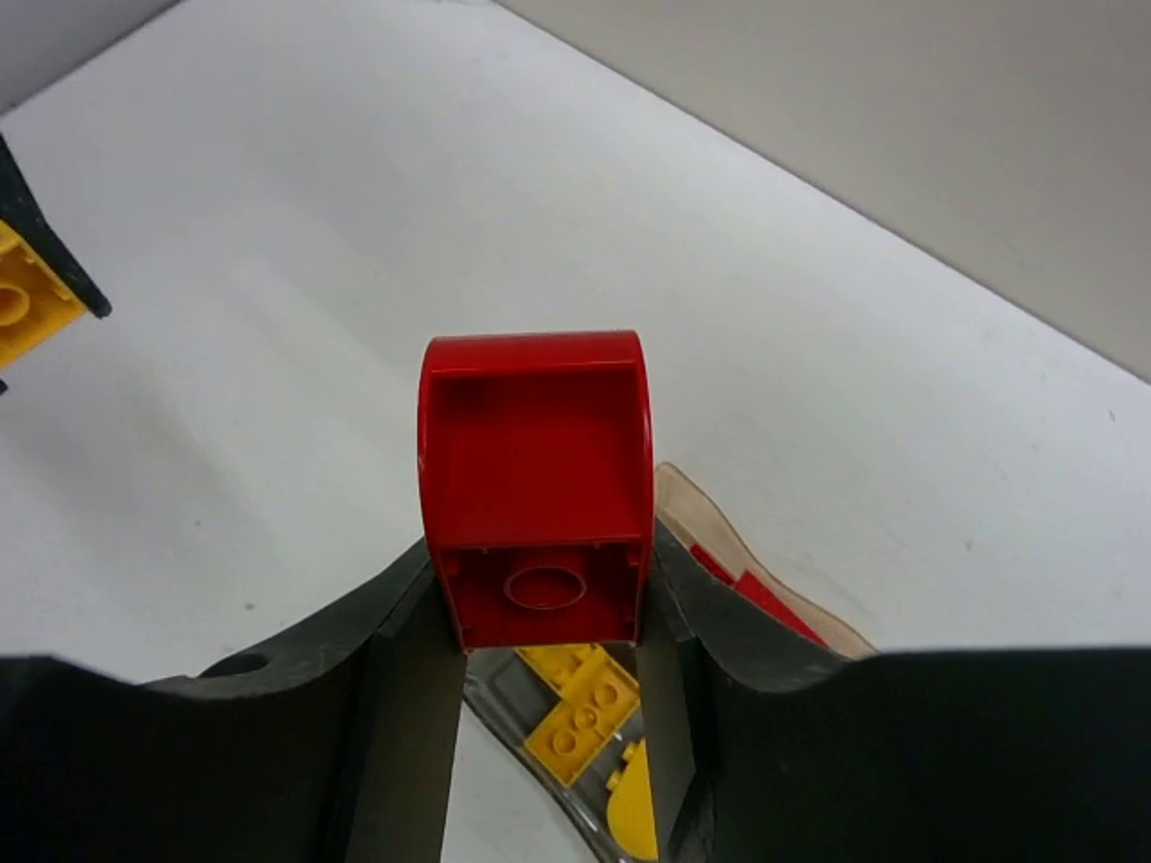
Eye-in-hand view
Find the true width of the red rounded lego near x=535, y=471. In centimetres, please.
The width across the red rounded lego near x=535, y=471 works out to 3.3 cm.
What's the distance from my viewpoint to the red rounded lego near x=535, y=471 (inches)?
The z-distance from the camera to the red rounded lego near x=535, y=471 is 4.1 in.
